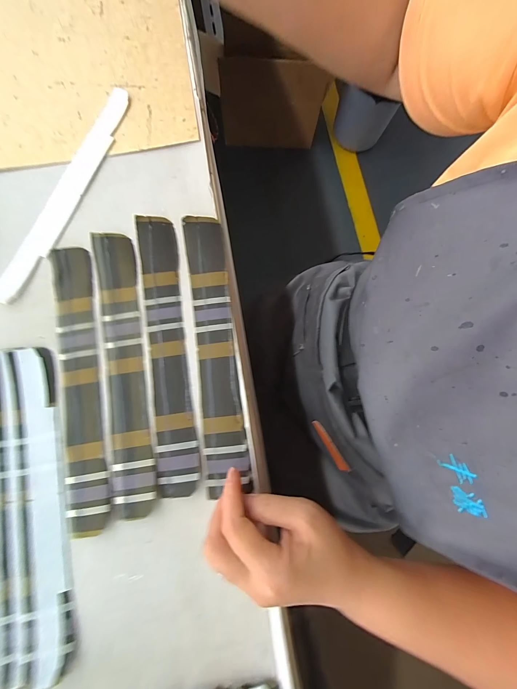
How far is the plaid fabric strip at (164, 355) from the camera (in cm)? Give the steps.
Endpoints: (157, 218), (180, 497)
Real size ≈ 26.3 cm
Size in pixels = sqrt((180 - 157)^2 + (497 - 218)^2) = 280 px
Focal length ≈ 270 px
Distance = focal length * real size / size in pixels = 270 * 26.3 / 280 = 25.4 cm
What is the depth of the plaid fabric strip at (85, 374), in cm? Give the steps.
Endpoints: (70, 247), (92, 534)
Real size ≈ 26.5 cm
Size in pixels = sqrt((92 - 70)^2 + (534 - 247)^2) = 288 px
Distance = focal length * real size / size in pixels = 270 * 26.5 / 288 = 24.8 cm
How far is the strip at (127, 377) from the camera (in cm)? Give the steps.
Endpoints: (111, 233), (136, 518)
Real size ≈ 26.3 cm
Size in pixels = sqrt((136 - 111)^2 + (518 - 233)^2) = 286 px
Distance = focal length * real size / size in pixels = 270 * 26.3 / 286 = 24.8 cm
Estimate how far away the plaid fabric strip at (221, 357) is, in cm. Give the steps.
Endpoints: (189, 216), (221, 491)
Real size ≈ 25.9 cm
Size in pixels = sqrt((221 - 189)^2 + (491 - 216)^2) = 277 px
Distance = focal length * real size / size in pixels = 270 * 25.9 / 277 = 25.2 cm
